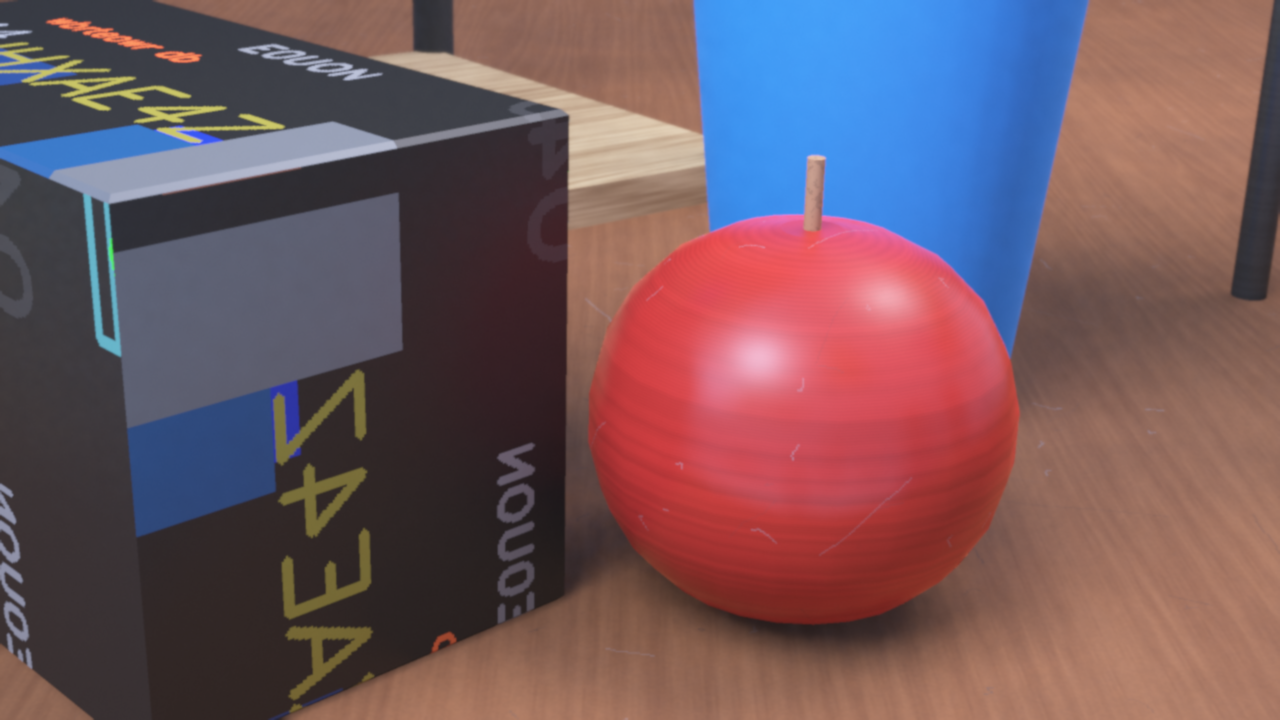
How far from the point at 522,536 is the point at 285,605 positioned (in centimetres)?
4.0

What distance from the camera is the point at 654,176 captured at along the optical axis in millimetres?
456

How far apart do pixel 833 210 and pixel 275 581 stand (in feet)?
0.40

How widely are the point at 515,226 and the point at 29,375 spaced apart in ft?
0.21

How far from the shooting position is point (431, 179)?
0.746 ft

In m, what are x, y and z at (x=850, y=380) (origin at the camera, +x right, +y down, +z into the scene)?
(0.027, 0.003, 0.231)

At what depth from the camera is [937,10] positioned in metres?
0.29

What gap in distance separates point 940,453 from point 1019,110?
0.09m

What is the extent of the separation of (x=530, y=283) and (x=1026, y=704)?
0.09 m

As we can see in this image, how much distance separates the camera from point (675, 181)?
46.1 centimetres

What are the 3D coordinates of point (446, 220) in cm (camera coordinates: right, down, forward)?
(-2.5, -1.8, 23.1)

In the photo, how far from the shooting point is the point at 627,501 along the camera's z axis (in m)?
0.25

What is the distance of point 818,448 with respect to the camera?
23.1 cm

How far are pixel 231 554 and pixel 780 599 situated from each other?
7.3 centimetres

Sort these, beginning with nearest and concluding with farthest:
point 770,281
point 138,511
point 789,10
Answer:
point 138,511 → point 770,281 → point 789,10

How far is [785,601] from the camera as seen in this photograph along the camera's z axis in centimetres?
24.3

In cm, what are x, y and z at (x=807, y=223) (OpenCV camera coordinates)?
(2.3, -1.9, 25.0)

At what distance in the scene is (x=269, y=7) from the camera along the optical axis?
0.72m

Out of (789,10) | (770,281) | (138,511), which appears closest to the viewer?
(138,511)

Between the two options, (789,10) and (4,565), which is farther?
(789,10)

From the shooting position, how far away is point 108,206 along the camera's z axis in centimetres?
19.7
